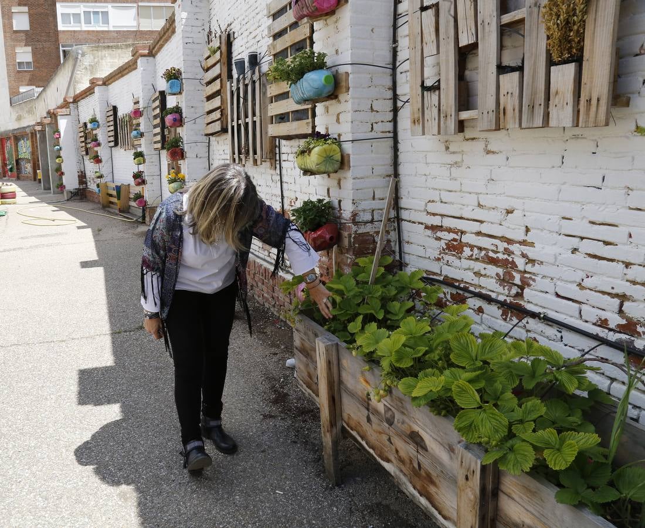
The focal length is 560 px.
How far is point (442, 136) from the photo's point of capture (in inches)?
140

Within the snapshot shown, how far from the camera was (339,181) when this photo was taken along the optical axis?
13.8 ft

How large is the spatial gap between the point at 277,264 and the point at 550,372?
5.62 ft

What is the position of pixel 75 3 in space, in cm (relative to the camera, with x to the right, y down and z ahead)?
(-1516, -1599, 3428)

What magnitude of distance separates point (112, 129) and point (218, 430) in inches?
582

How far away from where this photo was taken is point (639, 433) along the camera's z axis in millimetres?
2012

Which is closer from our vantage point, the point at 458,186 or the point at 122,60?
the point at 458,186

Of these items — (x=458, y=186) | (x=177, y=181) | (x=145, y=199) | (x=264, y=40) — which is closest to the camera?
(x=458, y=186)

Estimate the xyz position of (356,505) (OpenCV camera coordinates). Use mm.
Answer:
(170, 1220, 2824)

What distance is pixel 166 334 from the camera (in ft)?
10.5

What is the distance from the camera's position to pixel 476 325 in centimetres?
344

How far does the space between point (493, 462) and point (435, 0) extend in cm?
266

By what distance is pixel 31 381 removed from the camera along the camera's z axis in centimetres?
445

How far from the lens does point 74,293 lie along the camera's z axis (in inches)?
282

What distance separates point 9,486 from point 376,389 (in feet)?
7.10

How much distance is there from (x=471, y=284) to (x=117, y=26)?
37141 millimetres

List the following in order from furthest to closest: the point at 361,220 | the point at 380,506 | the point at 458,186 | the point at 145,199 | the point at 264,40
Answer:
the point at 145,199, the point at 264,40, the point at 361,220, the point at 458,186, the point at 380,506

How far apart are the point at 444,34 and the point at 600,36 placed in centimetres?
109

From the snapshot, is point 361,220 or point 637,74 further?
point 361,220

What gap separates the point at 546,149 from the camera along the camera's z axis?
2.80m

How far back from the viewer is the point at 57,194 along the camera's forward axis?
23953mm

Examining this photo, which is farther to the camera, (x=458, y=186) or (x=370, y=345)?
(x=458, y=186)

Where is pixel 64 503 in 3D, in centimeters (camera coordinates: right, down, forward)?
(-134, 124, 290)
